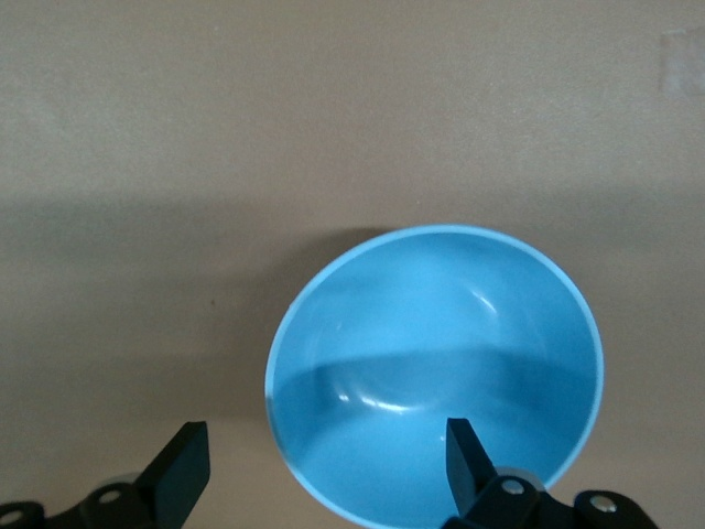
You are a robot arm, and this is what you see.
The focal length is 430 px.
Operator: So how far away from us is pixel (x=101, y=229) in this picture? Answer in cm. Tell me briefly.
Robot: Maybe 20.2 centimetres.
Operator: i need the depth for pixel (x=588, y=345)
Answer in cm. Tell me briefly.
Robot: Roughly 16.9 centimetres from the viewpoint.
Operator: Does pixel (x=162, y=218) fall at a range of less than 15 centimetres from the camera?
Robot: No.
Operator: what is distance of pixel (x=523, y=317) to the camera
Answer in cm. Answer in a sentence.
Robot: Its depth is about 19.6 centimetres.
